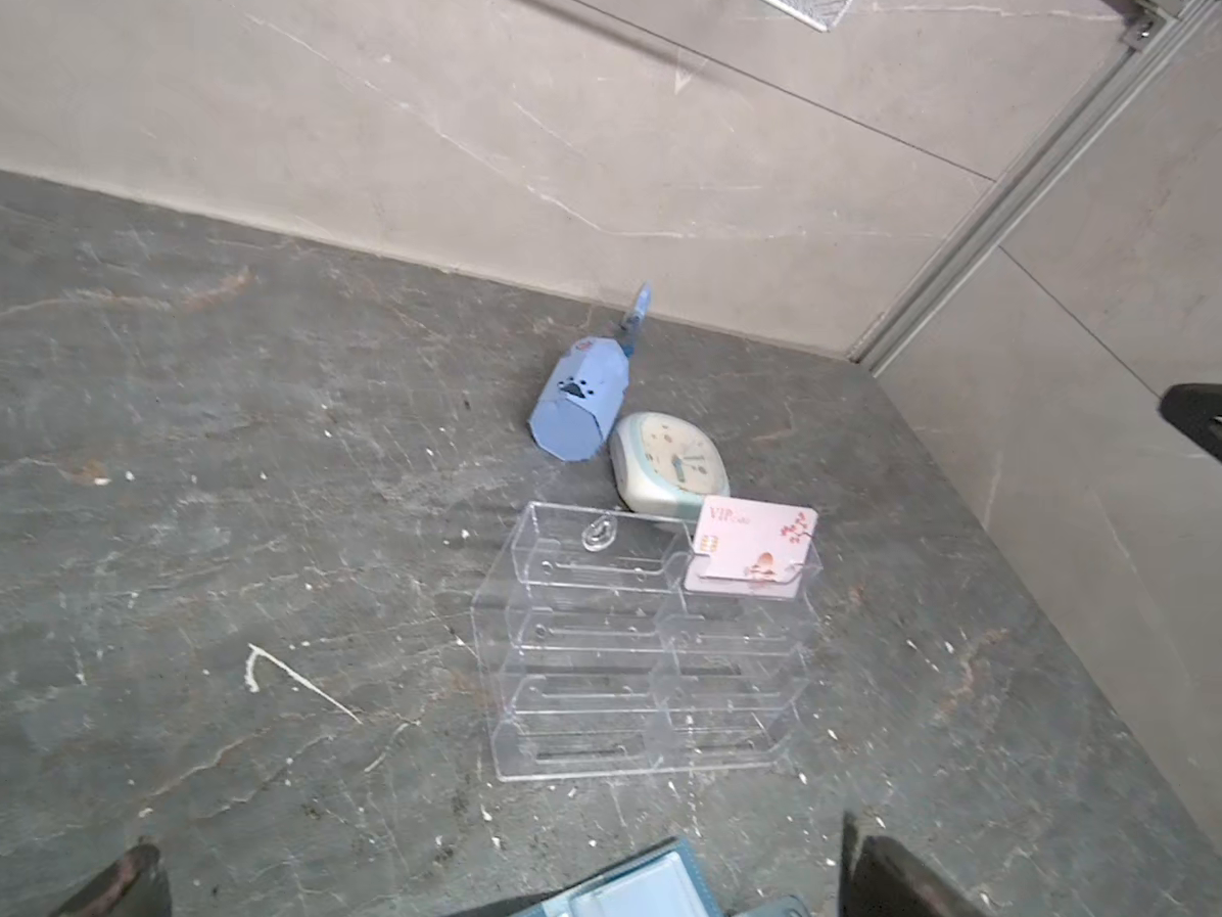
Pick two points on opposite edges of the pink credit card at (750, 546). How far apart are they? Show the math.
Physical span ≈ 5.5 cm
Endpoints: (744, 594), (757, 501)
Span in the image = sqrt((757 - 744)^2 + (594 - 501)^2) = 94 px
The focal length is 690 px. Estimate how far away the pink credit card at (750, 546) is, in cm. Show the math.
Distance = focal length * physical span / span in the image = 690 * 5.5 / 94 = 40.4 cm
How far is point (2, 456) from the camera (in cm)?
37.2
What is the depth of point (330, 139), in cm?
57.1
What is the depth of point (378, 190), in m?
0.611
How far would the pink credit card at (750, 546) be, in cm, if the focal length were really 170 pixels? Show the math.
Distance = focal length * physical span / span in the image = 170 * 5.5 / 94 = 9.9 cm
